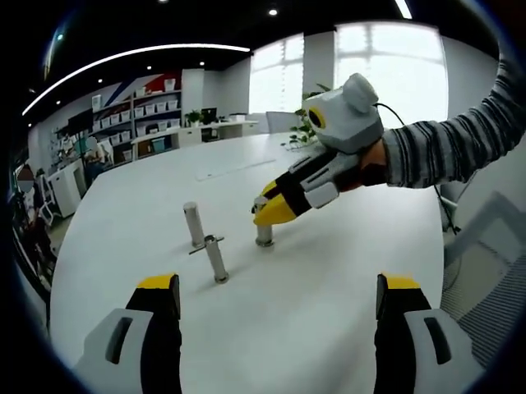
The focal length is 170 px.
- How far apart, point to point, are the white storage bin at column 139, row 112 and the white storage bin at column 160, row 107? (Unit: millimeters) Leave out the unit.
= 645
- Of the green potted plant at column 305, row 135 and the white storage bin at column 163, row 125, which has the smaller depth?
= green potted plant
